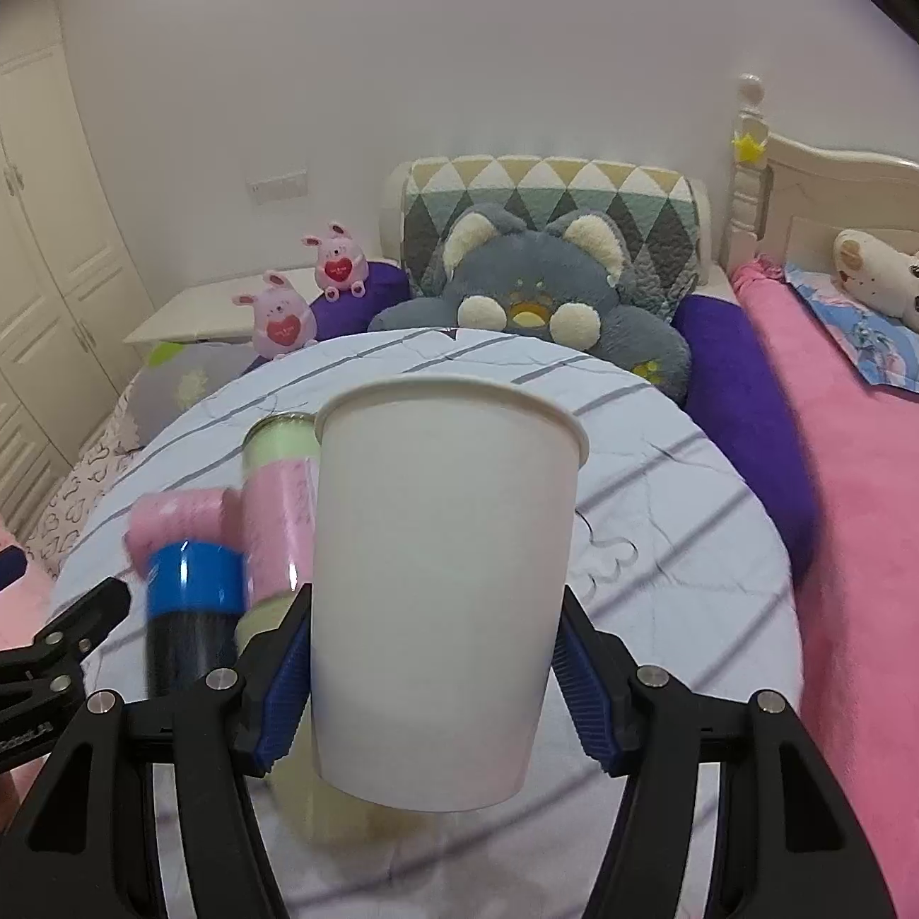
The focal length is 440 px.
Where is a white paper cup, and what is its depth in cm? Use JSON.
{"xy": [442, 587], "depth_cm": 8.4}
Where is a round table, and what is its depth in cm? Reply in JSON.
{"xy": [690, 566], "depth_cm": 21.8}
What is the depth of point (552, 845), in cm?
13.8
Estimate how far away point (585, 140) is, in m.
0.728
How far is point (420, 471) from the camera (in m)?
0.088
